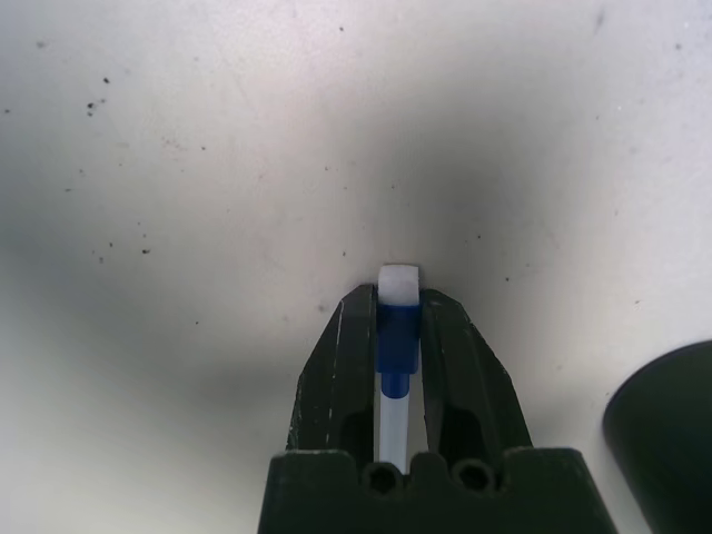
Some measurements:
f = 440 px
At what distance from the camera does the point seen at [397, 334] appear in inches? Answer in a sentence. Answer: From the lens, the point seen at [397, 334] is about 4.4 in away.
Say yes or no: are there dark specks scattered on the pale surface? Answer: Yes, there are.
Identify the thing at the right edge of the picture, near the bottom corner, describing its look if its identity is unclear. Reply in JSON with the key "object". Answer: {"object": "dark object with a rounded top edge, only partly in view"}
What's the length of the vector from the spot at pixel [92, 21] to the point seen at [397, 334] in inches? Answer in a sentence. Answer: The distance from the spot at pixel [92, 21] to the point seen at [397, 334] is 3.8 in.
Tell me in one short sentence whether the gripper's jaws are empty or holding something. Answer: The gripper's jaws are holding a small blue and white object.
